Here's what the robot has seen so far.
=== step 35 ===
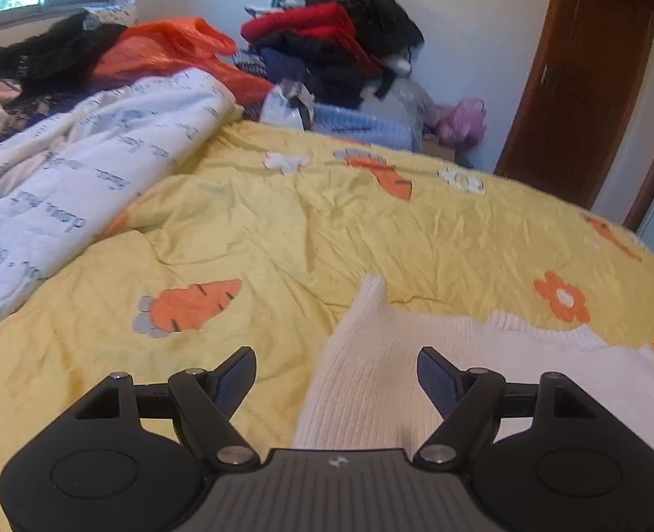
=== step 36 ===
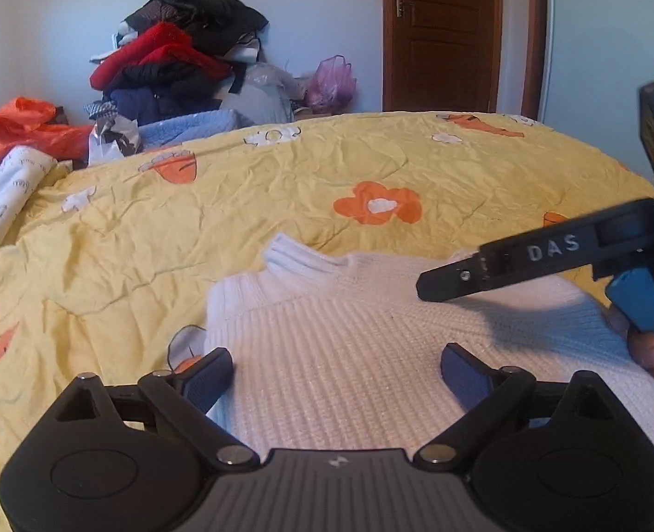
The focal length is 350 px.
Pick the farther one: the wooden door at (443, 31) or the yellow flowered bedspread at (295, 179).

the wooden door

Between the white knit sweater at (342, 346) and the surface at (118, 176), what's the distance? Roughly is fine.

21 inches

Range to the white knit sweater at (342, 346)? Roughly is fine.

6 inches

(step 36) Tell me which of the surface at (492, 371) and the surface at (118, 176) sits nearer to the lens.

the surface at (492, 371)

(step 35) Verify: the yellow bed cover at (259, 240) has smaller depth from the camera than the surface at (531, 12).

yes

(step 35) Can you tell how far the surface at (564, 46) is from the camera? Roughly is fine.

60 inches

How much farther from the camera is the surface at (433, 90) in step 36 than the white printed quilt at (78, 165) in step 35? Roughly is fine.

72 inches

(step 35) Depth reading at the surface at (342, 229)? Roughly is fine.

15 inches

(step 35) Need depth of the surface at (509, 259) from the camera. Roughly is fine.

16 inches

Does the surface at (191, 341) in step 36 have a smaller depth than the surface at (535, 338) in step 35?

yes

